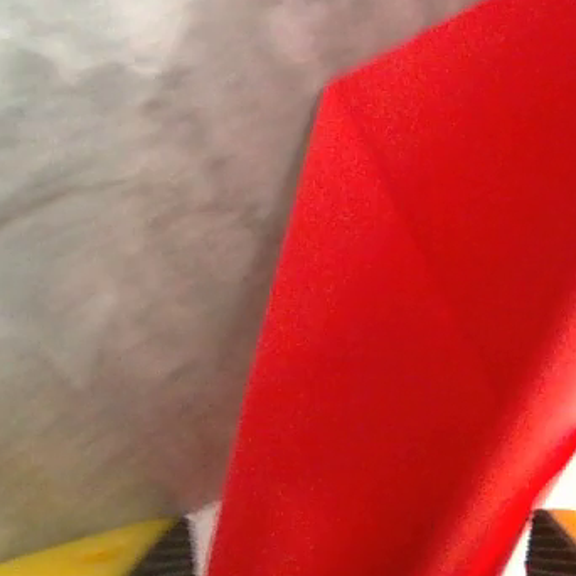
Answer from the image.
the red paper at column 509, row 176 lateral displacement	1.5 cm to the right
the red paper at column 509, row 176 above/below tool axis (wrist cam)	5.4 cm up
